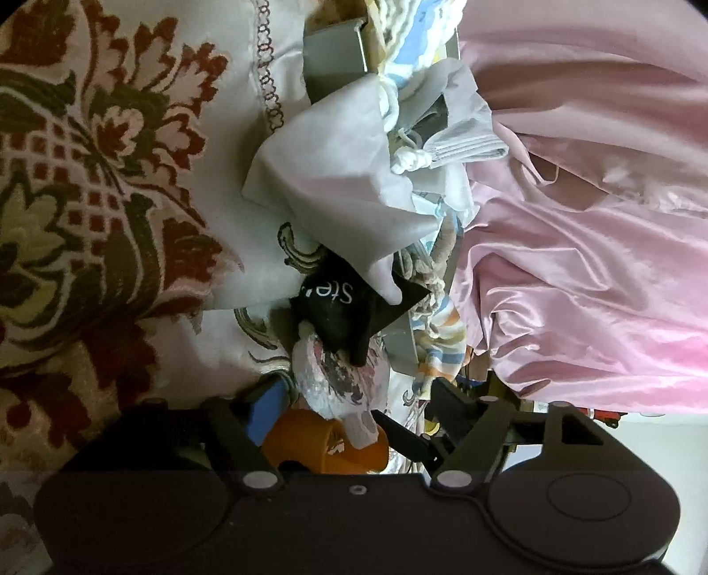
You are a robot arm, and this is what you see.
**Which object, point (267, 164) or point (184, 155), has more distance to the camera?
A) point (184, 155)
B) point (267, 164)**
B

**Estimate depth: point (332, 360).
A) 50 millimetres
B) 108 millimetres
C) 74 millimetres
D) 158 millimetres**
D

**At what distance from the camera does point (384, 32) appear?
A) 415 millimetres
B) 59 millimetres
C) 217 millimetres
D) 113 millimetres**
D

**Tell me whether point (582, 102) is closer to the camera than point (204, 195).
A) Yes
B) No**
B

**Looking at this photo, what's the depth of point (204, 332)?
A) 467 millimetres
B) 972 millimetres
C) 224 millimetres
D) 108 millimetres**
D

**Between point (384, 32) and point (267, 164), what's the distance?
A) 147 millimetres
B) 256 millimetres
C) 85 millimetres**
C

